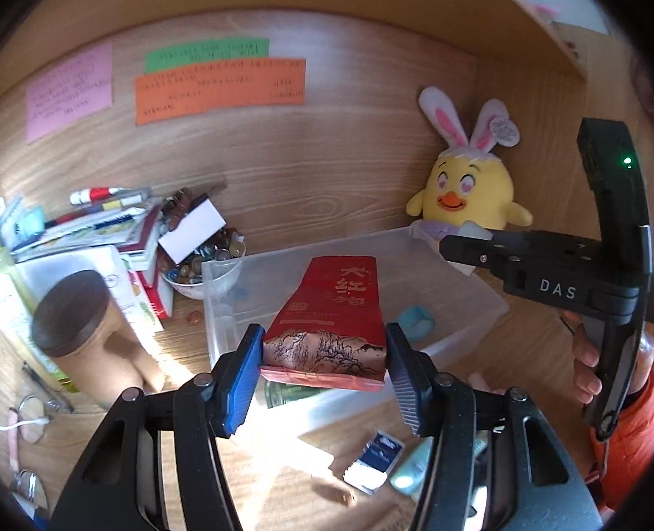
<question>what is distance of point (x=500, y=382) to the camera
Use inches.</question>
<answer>8.6 inches</answer>
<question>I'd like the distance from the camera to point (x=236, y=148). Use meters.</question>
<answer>0.285 meters</answer>
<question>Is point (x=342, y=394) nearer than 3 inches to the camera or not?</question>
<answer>no</answer>
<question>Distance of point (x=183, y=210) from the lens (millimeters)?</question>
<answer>232 millimeters</answer>
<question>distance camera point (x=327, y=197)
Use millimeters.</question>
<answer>377 millimeters</answer>
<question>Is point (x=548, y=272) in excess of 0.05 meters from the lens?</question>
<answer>yes</answer>
